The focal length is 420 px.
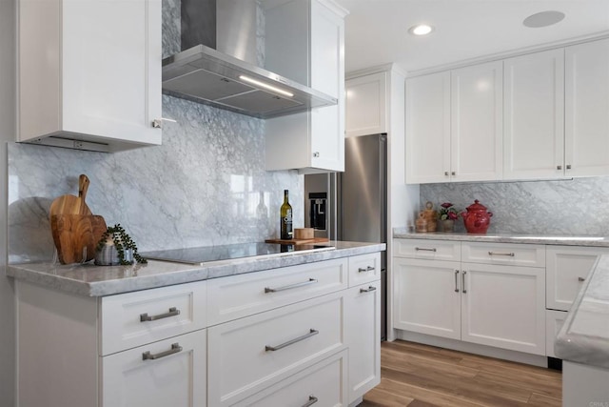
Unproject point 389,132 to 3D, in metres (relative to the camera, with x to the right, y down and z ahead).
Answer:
(0.75, -0.63, 3.69)

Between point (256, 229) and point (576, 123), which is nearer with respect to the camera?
point (256, 229)

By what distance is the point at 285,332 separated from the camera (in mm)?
1835

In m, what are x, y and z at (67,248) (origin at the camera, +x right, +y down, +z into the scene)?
(-0.86, 0.16, 1.51)

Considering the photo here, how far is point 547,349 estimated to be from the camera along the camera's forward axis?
300 cm

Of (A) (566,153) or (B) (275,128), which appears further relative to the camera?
(A) (566,153)

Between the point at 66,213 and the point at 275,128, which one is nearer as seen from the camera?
the point at 66,213

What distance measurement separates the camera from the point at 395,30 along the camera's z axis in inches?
118

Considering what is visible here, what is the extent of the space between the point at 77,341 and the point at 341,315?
4.21ft

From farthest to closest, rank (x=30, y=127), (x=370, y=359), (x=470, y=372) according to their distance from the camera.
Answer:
1. (x=470, y=372)
2. (x=370, y=359)
3. (x=30, y=127)

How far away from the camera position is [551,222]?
3.50 m

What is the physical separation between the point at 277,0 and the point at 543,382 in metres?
2.99

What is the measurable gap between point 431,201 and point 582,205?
125 cm

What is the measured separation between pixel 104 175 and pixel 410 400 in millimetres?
2106

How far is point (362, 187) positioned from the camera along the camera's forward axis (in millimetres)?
3699

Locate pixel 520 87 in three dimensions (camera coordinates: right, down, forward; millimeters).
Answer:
(1730, -932, 3357)

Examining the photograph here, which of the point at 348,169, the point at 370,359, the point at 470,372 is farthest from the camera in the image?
the point at 348,169

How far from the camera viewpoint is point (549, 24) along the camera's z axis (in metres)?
2.88

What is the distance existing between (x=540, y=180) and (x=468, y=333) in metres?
1.40

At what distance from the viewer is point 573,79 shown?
3.13 meters

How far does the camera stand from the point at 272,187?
2.66 meters

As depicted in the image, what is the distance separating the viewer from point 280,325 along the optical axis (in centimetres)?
181

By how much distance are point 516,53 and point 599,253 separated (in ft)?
5.44
